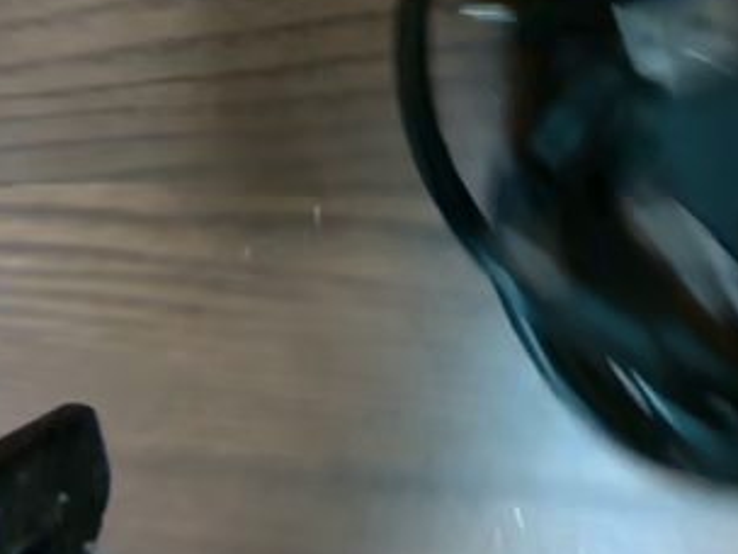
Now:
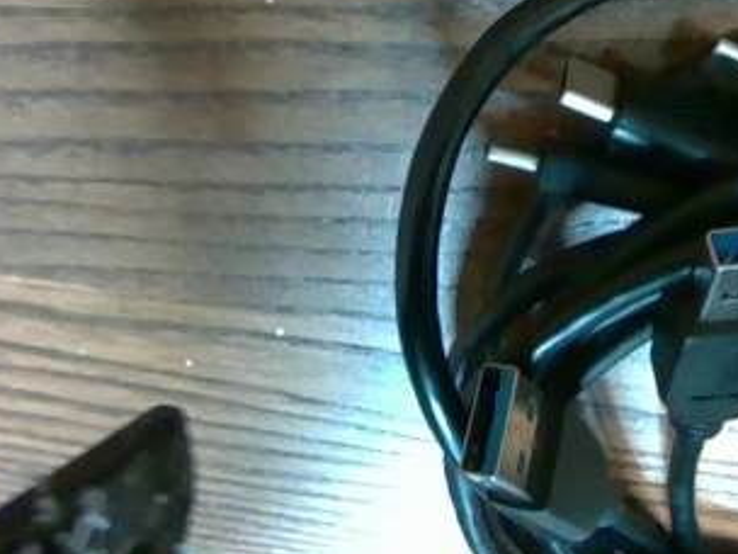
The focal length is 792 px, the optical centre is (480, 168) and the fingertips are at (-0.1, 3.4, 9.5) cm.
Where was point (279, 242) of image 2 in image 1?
[308, 121]
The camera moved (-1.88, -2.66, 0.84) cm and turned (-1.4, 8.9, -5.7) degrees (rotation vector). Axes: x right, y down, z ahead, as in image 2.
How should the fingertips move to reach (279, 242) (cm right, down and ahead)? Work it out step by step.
In image 1: (308, 121)
Lens distortion: small
With the camera's turn undone = (308, 121) rotated by (1.4, -8.9, 5.7) degrees = (180, 75)
Disparity in y = 75 − 242 = -167 px
Pixels from centre = 75 − 168 = -93 px
Depth = (focal length × move down − pixels from centre × move ahead) ÷ disparity = (792 × (-2.66) − (-93) × 0.84) ÷ (-167) = (-2106.72 − (-78.12)) ÷ (-167) = -2028.6 ÷ (-167) = 12.1 cm
Right of the camera = (x − centre x) × depth ÷ focal length = (279 − 480) × 12.1 ÷ 792 = -3.1 cm
Down from the camera = (y − centre y) × depth ÷ focal length = (242 − 168) × 12.1 ÷ 792 = 1.1 cm
Offset = (right, down, depth) − fingertips = (-3.1, 1.1, 12.1) − (-0.1, 3.4, 9.5) = (-3.0, -2.3, 2.6) cm
Is that point where the fingertips would close? no
